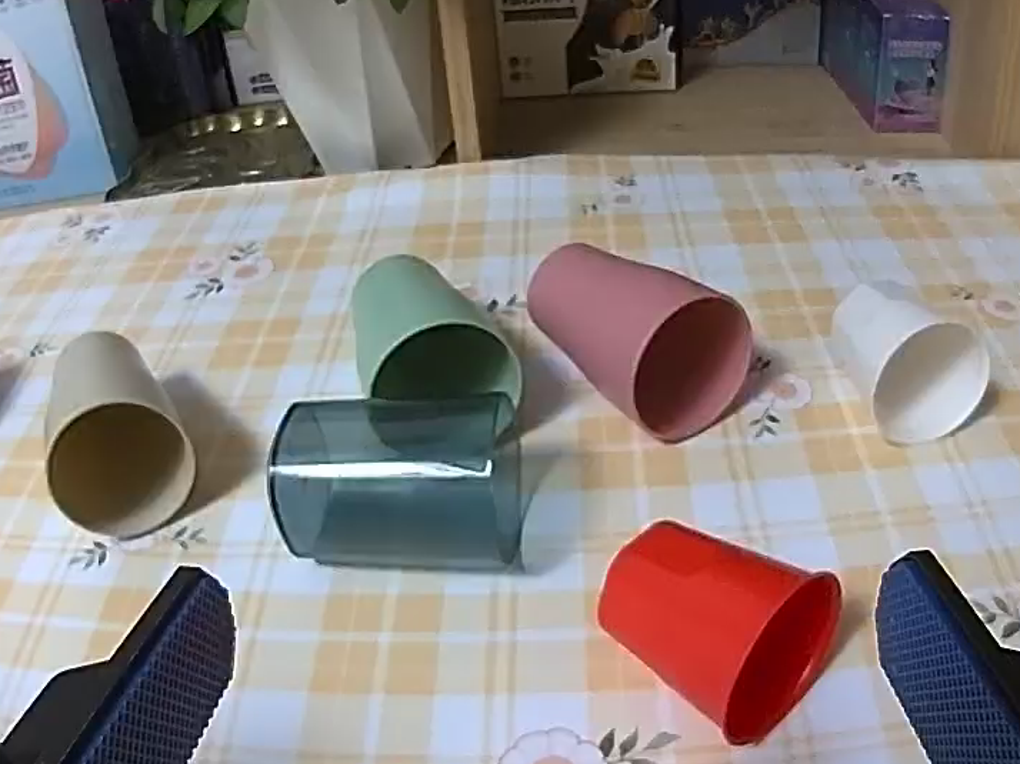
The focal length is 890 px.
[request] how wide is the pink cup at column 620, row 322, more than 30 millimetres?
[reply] yes
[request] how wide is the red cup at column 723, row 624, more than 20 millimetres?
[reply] yes
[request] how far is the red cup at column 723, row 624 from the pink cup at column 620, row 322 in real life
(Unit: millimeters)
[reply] 162
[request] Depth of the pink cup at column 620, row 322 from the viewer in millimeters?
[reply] 389
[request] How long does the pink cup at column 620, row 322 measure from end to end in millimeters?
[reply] 117
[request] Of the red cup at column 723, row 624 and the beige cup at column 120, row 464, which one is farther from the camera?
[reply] beige cup
